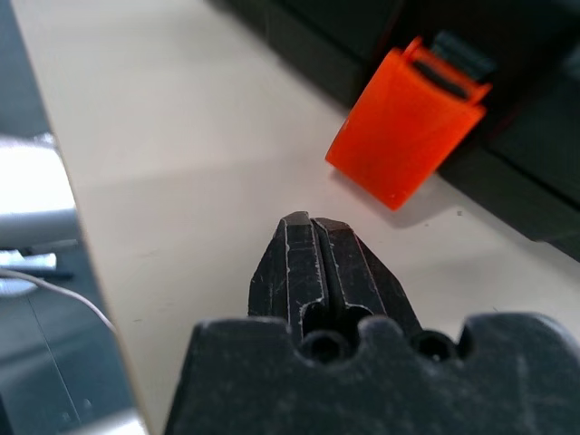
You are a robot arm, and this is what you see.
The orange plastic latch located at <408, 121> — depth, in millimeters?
Depth: 94mm.

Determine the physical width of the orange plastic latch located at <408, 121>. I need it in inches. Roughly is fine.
The orange plastic latch located at <408, 121>: about 1in.

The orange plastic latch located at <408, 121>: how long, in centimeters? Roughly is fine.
4cm.

